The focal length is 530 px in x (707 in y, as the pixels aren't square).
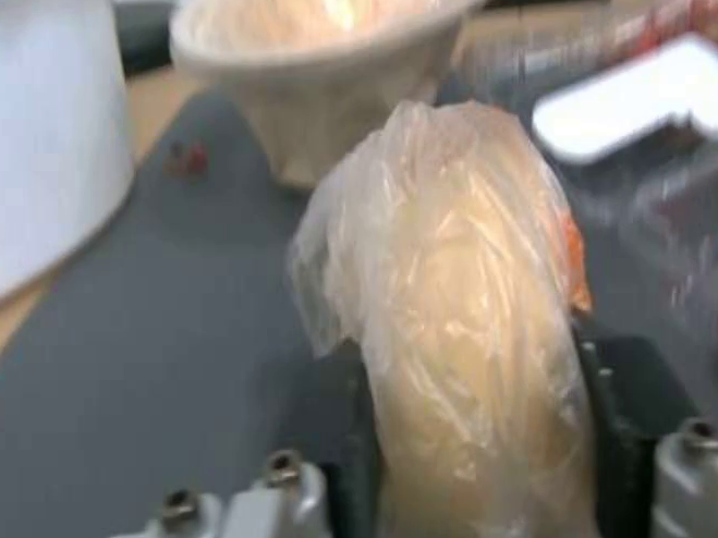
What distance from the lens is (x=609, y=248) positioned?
0.206 metres

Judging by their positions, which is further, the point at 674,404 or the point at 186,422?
the point at 186,422

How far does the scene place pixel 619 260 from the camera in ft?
0.654

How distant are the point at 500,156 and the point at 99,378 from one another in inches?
5.98

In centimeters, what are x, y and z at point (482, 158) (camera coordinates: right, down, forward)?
(2.5, -1.7, 10.8)

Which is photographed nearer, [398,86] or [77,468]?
[77,468]

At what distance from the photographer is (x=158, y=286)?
229 millimetres

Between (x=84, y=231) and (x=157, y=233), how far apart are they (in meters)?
0.030

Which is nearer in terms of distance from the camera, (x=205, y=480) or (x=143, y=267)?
(x=205, y=480)

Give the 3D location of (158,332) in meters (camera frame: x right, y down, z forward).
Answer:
(-0.074, 0.018, 0.206)

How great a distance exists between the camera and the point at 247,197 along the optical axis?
0.912 feet

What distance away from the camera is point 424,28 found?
21.4 cm

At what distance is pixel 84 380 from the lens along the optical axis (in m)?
0.192

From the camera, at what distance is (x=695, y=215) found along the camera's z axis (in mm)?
192

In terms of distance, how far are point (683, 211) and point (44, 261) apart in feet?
0.856

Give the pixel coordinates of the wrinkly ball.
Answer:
(455, 344)

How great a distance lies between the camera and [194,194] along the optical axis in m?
0.289

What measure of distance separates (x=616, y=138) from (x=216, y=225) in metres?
0.186
